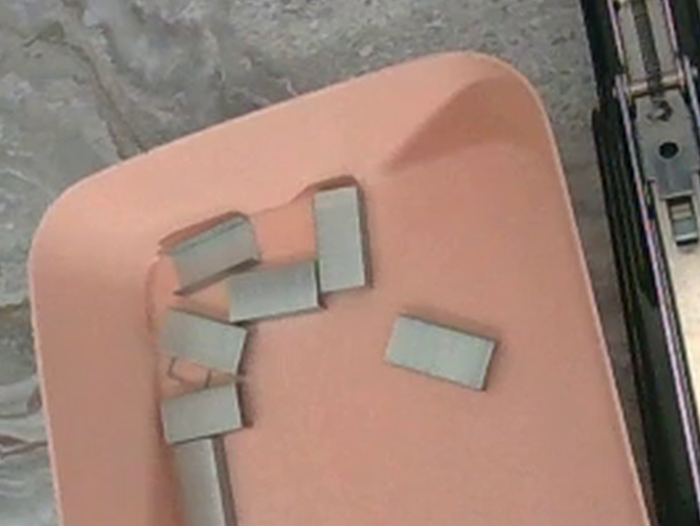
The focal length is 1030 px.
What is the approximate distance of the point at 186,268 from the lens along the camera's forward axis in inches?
11.10

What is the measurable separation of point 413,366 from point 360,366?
1.5 centimetres

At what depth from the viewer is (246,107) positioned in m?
0.287

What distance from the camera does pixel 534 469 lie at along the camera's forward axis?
24.1cm

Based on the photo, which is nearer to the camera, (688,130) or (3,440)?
(688,130)

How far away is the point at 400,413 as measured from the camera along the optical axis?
0.836 ft

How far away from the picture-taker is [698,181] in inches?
8.49

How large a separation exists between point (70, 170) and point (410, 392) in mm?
126

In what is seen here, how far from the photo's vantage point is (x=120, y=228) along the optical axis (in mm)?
269

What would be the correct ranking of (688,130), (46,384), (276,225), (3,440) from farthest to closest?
1. (3,440)
2. (276,225)
3. (46,384)
4. (688,130)

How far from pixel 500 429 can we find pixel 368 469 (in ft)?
0.115

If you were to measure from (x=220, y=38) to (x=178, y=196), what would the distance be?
0.055 m

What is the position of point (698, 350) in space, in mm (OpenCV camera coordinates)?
(70, 18, 208)

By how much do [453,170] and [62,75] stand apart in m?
0.129

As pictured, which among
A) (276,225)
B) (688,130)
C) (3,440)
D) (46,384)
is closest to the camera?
(688,130)

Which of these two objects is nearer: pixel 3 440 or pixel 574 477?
pixel 574 477

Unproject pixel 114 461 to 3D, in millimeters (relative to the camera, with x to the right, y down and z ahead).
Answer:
(-59, 50, 256)

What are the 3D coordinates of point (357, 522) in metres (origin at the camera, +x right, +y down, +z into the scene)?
(0.002, 0.065, 0.255)

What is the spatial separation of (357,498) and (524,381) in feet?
0.167

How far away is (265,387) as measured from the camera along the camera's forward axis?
0.883ft

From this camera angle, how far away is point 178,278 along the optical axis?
0.930 feet

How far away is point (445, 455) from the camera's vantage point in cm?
24.9

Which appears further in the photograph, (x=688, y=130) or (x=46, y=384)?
(x=46, y=384)
